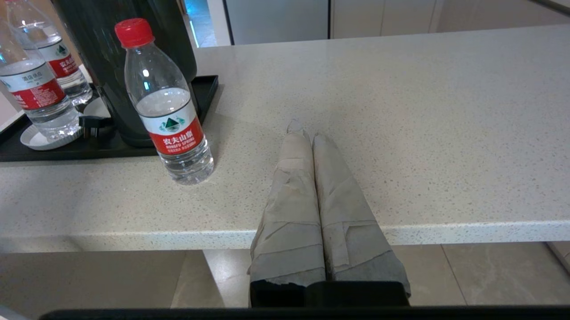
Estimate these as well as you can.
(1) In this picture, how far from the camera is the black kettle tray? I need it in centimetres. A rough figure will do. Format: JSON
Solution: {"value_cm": 46}
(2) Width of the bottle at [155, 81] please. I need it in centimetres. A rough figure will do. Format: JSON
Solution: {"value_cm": 6}
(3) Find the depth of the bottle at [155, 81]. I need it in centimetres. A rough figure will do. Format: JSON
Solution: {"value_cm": 29}
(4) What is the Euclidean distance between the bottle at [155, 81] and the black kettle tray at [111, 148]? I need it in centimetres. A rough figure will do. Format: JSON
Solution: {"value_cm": 23}
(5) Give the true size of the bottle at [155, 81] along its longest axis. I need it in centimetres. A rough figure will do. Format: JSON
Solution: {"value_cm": 20}
